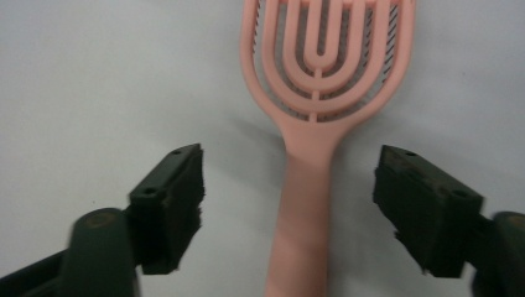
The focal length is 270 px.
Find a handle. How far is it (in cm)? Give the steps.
Pixel: (297, 270)
Edge pixels: (277, 224), (329, 226)
Size in pixels = √((329 - 277)² + (226 - 224)²) = 52 px
Physical size ≈ 2.3 cm
Depth = focal length · physical size / size in pixels = 270 · 2.3 / 52 = 11.9 cm
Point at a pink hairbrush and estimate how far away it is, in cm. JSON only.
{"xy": [325, 58], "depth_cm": 12.3}
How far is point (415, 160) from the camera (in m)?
0.08
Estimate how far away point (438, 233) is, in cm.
6.7
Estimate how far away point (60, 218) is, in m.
0.16
